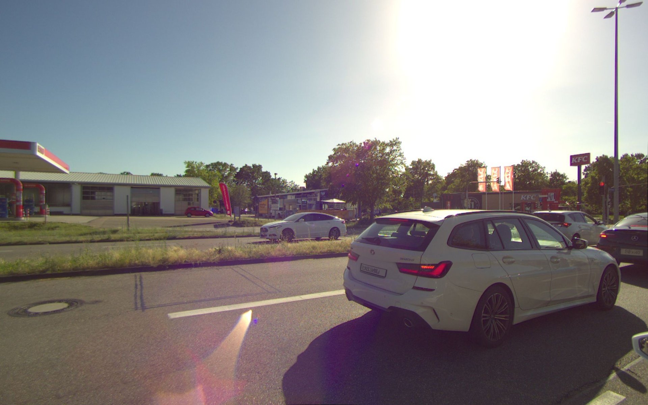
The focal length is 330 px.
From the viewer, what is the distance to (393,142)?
33.8 metres

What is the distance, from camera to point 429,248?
342cm

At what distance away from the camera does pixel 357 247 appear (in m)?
4.03

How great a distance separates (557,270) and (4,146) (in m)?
34.8

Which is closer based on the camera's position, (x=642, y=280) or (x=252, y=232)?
(x=642, y=280)

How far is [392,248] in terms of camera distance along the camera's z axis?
3.54 meters

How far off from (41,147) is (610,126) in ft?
141

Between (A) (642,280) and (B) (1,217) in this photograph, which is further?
(B) (1,217)

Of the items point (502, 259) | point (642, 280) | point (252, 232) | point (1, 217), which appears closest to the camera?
point (502, 259)

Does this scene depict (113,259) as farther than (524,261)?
Yes

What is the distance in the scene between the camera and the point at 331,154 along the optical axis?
31.5 meters

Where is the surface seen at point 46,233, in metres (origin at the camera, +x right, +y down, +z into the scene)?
(-14.44, 1.42, 17.11)

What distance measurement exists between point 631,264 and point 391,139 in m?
25.5

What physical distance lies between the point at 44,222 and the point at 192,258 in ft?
74.7

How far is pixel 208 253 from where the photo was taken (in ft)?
27.8

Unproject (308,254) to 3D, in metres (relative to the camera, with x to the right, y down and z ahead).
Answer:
(-0.51, 1.37, 9.61)

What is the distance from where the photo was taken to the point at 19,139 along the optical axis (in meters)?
25.7

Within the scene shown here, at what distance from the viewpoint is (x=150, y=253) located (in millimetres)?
7883

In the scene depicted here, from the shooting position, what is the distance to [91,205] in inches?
1863

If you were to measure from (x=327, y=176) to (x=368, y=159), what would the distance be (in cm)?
431

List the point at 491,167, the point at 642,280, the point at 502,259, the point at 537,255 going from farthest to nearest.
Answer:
the point at 491,167 → the point at 642,280 → the point at 537,255 → the point at 502,259

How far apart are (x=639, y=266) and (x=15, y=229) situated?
96.3ft

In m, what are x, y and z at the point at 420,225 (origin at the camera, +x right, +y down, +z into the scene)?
(1.01, 0.21, 3.58)
